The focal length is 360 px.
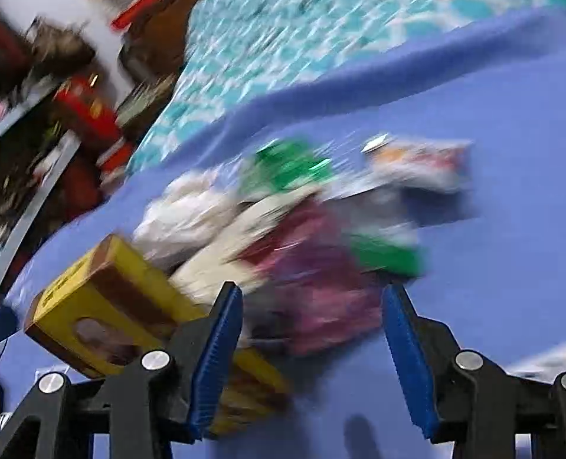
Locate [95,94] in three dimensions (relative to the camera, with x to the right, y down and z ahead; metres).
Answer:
(-1.123, -0.773, 1.845)

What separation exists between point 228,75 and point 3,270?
1.030 metres

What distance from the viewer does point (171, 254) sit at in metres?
0.190

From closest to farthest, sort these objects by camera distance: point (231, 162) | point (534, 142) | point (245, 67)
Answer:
point (534, 142), point (231, 162), point (245, 67)

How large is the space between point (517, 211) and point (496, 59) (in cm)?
20.6

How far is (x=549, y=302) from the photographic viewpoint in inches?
5.24

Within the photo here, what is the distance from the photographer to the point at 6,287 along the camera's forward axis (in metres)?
1.041

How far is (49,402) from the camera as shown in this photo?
0.068 meters

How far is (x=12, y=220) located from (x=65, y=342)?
1.411 meters

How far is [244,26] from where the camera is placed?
47.08 inches

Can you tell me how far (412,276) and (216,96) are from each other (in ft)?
2.134

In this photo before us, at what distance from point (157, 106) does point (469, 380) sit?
1.929 meters

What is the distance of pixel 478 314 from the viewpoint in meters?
0.152

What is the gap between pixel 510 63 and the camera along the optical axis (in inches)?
10.96

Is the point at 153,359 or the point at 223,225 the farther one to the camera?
the point at 223,225

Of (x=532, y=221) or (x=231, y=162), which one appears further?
(x=231, y=162)

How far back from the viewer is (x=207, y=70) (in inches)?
35.74

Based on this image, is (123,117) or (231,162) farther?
(123,117)

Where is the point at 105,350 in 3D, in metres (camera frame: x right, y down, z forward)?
(-0.071, 0.049, 0.128)

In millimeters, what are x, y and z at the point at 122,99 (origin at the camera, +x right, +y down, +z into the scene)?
(-1023, -794, 2029)

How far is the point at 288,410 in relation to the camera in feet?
0.559

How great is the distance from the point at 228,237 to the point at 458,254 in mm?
124

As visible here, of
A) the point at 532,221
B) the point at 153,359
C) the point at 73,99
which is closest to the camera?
the point at 153,359
